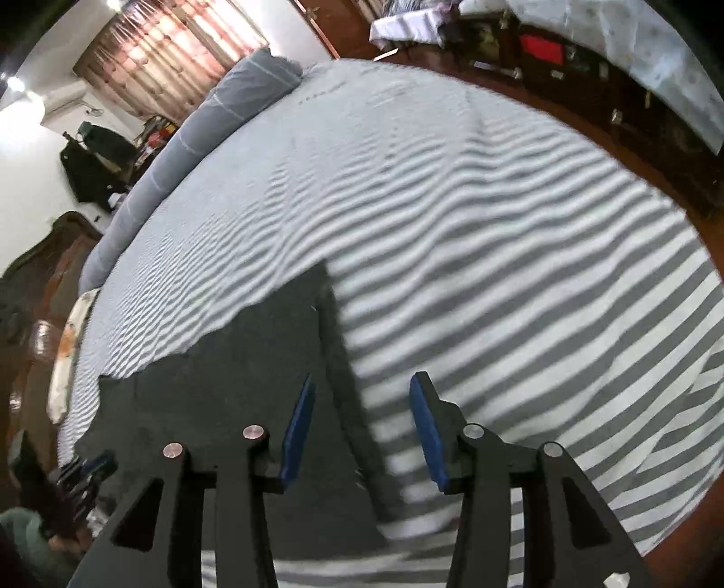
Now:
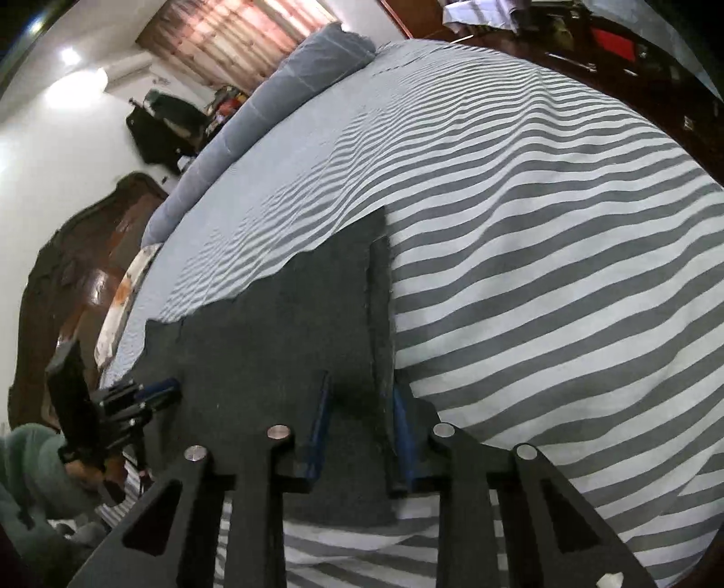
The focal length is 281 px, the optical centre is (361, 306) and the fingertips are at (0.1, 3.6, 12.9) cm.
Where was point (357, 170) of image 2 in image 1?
[292, 213]
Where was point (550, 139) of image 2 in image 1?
[481, 170]
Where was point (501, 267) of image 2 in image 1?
[441, 308]
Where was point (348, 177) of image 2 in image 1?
[284, 221]
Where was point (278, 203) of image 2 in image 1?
[215, 249]
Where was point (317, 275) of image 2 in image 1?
[266, 329]
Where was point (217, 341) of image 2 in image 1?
[174, 396]
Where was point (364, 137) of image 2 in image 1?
[296, 175]
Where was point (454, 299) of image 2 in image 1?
[402, 343]
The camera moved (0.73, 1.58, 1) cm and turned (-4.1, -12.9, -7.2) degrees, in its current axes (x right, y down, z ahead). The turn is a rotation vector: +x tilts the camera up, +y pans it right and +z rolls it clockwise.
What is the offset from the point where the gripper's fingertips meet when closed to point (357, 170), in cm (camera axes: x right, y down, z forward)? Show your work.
In image 1: (292, 213)
Lens distortion: too large to triangulate
Depth: about 23.5 cm
Right of the camera: about -0.3 cm
Down from the camera: about -12.5 cm
Offset = (right, down, depth) - fingertips = (-0.3, -12.5, 23.5) - (0.1, 3.6, 12.9) = (-0.4, -16.1, 10.6) cm
If I closed now, would that point be between the fingertips? no
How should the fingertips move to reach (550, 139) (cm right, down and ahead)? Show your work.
In image 1: (481, 170)
Lens distortion: too large to triangulate
Depth: about 12.5 cm
Right of the camera: about 12.2 cm
Down from the camera: about -10.7 cm
Offset = (right, down, depth) - fingertips = (12.2, -10.7, 12.5) - (0.1, 3.6, 12.9) = (12.1, -14.3, -0.4) cm
If I closed now, would that point be between the fingertips? no
